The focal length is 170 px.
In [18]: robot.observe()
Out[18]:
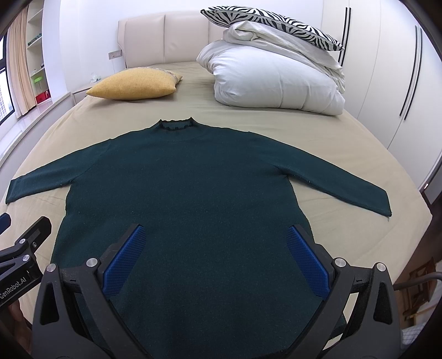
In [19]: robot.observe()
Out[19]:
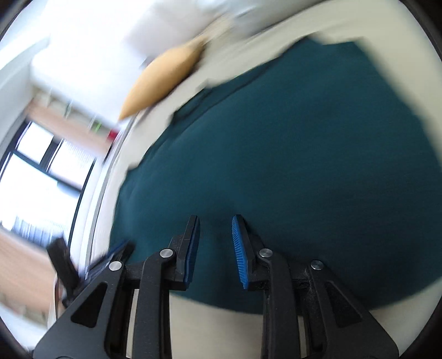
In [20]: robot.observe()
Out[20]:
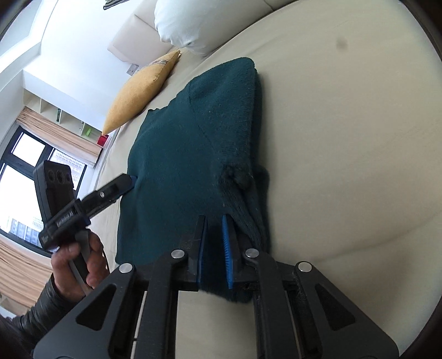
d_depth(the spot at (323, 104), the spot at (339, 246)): 1.1 in
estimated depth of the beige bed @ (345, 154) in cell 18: 16.4 in
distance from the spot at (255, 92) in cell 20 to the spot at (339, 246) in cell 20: 5.1 in
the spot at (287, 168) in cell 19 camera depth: 4.4 in
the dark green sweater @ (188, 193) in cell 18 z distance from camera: 11.0 in
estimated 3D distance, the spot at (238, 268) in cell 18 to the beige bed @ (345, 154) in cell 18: 19.0 in
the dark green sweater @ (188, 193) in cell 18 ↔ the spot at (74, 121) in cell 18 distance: 24.5 in
